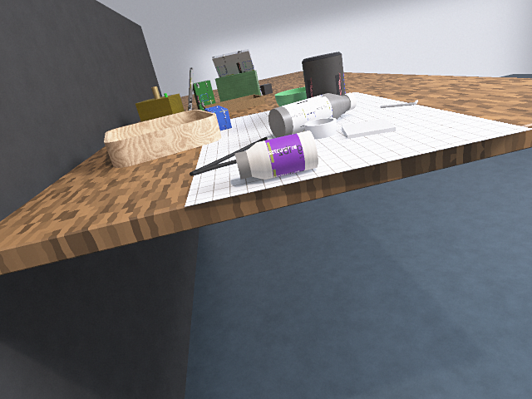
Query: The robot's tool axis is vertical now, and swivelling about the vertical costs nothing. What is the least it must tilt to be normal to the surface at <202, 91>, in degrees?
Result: 90
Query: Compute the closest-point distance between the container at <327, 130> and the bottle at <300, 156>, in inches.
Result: 4.2
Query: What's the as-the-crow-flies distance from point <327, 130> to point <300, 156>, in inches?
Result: 6.2
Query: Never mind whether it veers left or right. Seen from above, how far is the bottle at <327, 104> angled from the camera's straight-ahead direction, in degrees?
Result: 64
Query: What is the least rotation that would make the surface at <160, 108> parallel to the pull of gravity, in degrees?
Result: 0
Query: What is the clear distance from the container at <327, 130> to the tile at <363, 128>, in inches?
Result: 0.4
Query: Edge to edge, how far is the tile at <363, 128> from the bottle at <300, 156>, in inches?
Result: 3.9
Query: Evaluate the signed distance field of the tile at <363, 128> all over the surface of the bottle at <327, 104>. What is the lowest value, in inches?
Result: 1.5
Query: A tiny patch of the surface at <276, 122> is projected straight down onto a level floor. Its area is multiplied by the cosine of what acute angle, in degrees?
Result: 90
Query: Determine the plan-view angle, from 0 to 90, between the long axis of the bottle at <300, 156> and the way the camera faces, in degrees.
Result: 87
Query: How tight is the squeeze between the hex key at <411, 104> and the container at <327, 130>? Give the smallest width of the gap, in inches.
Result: 5.9
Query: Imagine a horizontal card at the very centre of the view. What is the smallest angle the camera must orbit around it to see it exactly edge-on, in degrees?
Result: 23
